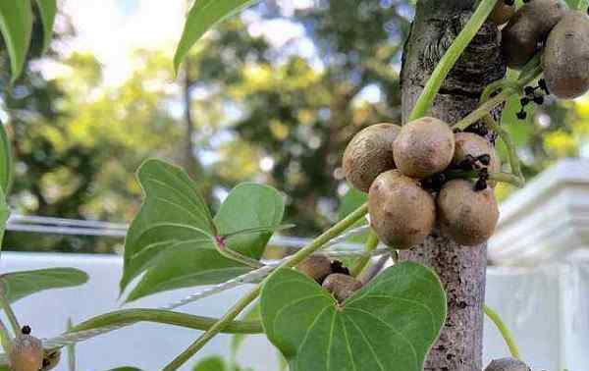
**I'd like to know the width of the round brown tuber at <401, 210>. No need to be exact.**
Approximately 2 centimeters.

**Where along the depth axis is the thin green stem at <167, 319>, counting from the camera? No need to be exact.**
Approximately 45 centimeters.

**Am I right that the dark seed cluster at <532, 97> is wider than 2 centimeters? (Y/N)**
N.

